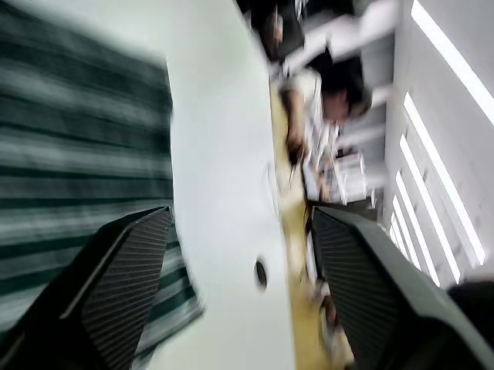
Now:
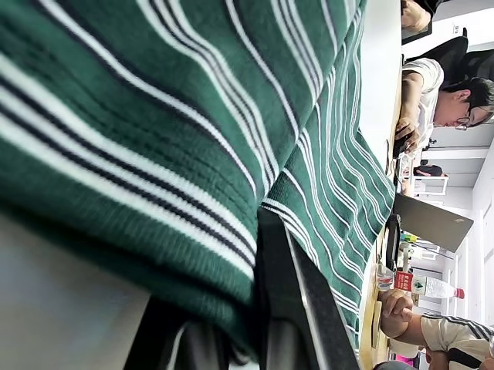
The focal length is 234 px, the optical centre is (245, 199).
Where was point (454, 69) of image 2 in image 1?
[328, 74]
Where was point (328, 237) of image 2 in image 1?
out of view
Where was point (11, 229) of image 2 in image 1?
out of view
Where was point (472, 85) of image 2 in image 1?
[346, 85]
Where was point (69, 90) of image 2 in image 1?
out of view
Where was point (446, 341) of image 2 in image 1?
hidden
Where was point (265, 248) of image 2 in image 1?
moved
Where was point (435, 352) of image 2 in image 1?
hidden
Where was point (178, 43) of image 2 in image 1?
out of view
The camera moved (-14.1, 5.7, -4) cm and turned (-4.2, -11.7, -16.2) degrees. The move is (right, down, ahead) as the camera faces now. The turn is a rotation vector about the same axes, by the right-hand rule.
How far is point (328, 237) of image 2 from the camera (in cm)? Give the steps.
Match in image 1: out of view, so can't triangulate
Depth ≈ 14.8 cm
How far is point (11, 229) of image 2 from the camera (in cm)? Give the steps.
Match in image 1: out of view, so can't triangulate
Depth ≈ 5.0 cm
